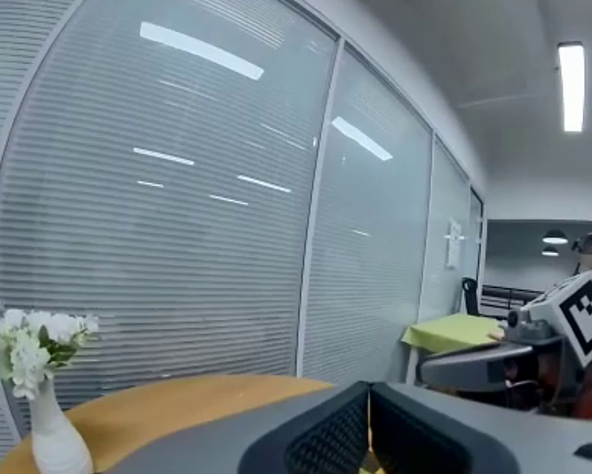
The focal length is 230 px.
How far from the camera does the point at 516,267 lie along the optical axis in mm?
3231

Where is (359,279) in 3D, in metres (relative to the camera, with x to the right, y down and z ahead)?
(0.330, 0.222, 1.155)

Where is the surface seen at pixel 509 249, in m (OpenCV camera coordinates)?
(4.304, 0.097, 3.428)

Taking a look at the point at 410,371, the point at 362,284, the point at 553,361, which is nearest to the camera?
the point at 553,361

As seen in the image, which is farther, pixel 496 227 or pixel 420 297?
pixel 496 227

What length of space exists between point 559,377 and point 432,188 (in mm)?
1888

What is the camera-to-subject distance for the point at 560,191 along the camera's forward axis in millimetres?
1911

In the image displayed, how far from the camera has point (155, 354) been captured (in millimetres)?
662

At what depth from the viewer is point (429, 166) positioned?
1.637 meters

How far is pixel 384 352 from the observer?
127.2 cm

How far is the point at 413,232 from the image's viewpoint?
4.813 feet

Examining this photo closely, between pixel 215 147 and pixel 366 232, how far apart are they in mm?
808

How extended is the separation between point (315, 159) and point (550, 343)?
102.4 cm

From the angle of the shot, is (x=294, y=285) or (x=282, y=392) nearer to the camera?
(x=282, y=392)

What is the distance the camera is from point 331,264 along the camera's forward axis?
1.048 meters

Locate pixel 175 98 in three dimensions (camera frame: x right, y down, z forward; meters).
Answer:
(-0.412, -0.457, 0.721)

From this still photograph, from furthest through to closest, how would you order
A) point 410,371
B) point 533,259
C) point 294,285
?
1. point 533,259
2. point 410,371
3. point 294,285

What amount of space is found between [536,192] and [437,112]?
7.430 feet

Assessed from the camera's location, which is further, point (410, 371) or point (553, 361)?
point (410, 371)

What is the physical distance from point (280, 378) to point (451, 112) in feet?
9.096

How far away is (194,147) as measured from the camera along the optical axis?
30.03 inches

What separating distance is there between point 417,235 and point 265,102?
1.277 m

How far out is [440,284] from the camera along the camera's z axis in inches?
68.73
